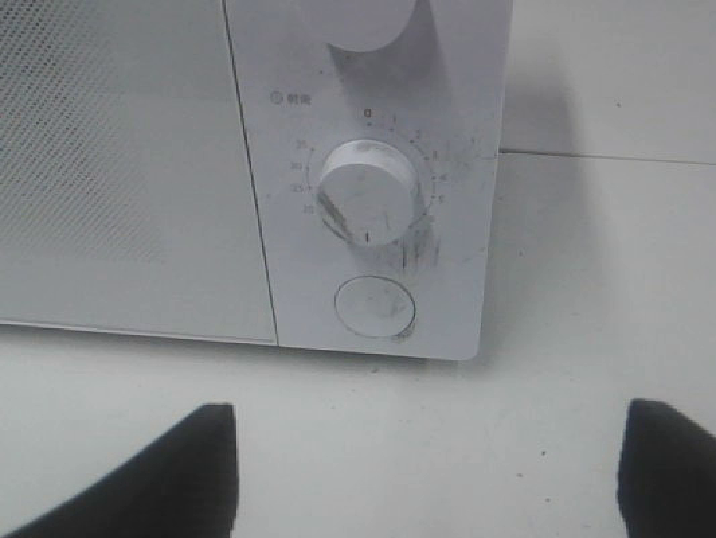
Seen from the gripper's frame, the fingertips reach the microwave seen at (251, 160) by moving 6.4 centimeters to the left, 2.2 centimeters up and 15.3 centimeters forward.
